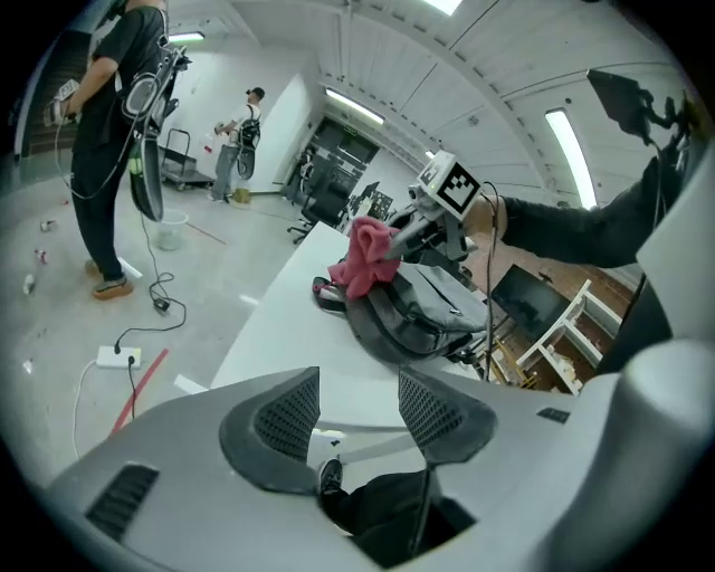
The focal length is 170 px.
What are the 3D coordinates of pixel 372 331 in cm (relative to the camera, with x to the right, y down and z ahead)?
(2.2, 7.7, 27.5)

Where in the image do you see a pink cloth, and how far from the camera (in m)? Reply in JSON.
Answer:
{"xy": [364, 257], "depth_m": 0.275}

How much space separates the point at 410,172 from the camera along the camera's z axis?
14.767ft

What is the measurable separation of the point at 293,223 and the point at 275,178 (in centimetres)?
182.5

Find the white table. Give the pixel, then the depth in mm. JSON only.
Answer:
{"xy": [273, 336], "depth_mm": 194}

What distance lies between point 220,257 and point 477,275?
441.3 centimetres

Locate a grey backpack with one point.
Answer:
(430,312)

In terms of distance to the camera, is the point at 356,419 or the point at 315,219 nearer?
the point at 356,419

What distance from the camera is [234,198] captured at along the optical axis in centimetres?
234.3

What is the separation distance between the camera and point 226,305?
38.80 inches

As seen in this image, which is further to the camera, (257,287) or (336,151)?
(336,151)

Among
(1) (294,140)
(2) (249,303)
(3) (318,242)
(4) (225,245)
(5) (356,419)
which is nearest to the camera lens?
(5) (356,419)

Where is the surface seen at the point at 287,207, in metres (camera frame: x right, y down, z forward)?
(-1.671, -1.817, 3.561)

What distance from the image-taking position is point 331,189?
264.3cm

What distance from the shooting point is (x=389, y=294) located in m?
0.289

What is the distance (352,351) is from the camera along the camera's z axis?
25.3cm

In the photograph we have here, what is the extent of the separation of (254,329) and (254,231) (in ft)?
7.462

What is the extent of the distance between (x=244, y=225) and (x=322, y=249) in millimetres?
2087

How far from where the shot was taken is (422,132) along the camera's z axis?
8.629 feet

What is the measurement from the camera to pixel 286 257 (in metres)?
1.922
